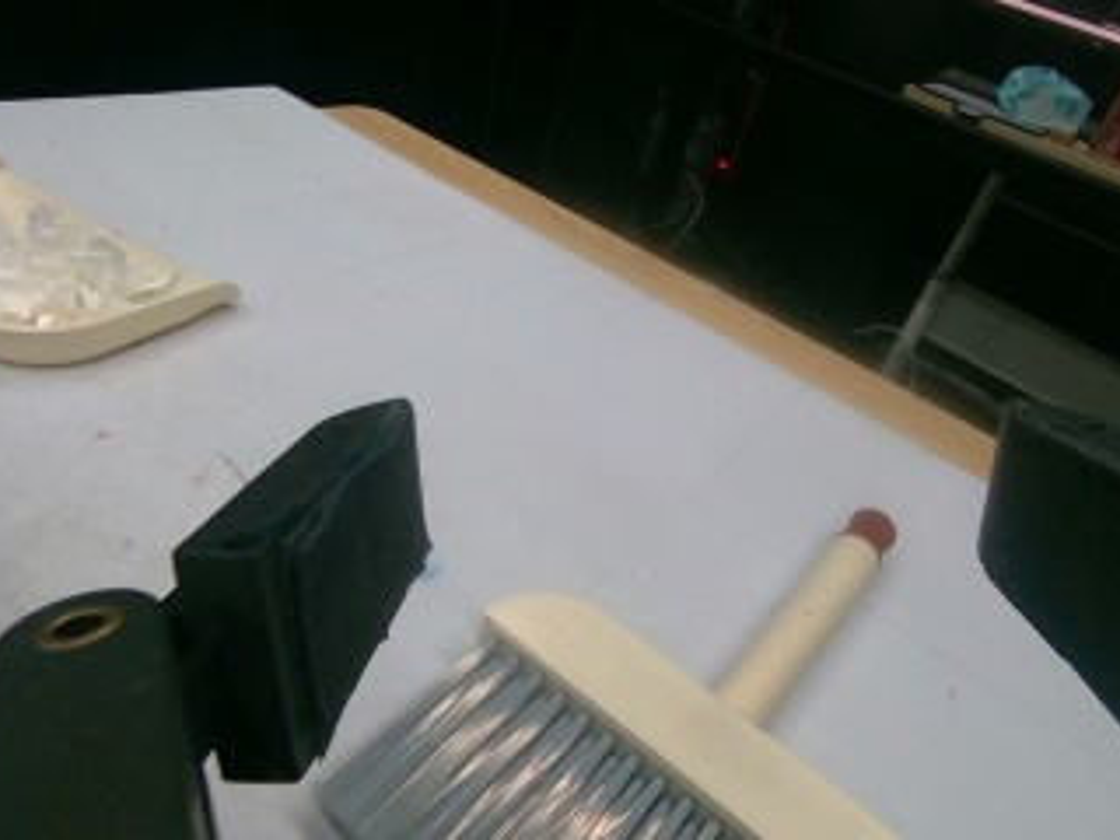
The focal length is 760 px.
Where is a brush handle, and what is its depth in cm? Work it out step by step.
Pixel: (796, 635)
Edge pixels: (788, 597), (836, 633)
Size in the image = sqrt((836 - 788)**2 + (633 - 597)**2) = 60 px
Actual size ~ 2.2 cm
Depth = focal length * actual size / size in the image = 760 * 2.2 / 60 = 27.9 cm
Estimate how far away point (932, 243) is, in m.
1.639
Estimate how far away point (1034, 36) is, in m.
1.519
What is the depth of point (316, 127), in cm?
57.9
